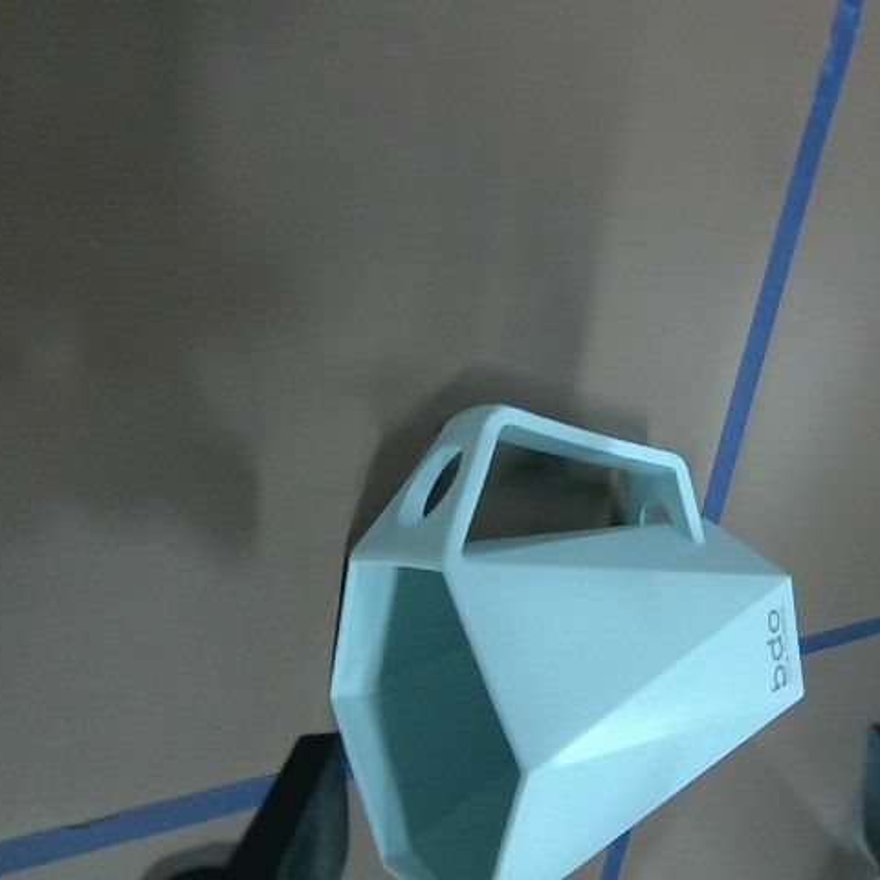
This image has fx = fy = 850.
### What lateral offset separates the cup at column 567, row 697 from the gripper's fingertips? Report lengths in cm. Number only. Positive means left.
0.6

### How far is the cup at column 567, row 697 beyond where the jaws currently end, along the gripper axis? Report lengths in cm. Number only.
1.1

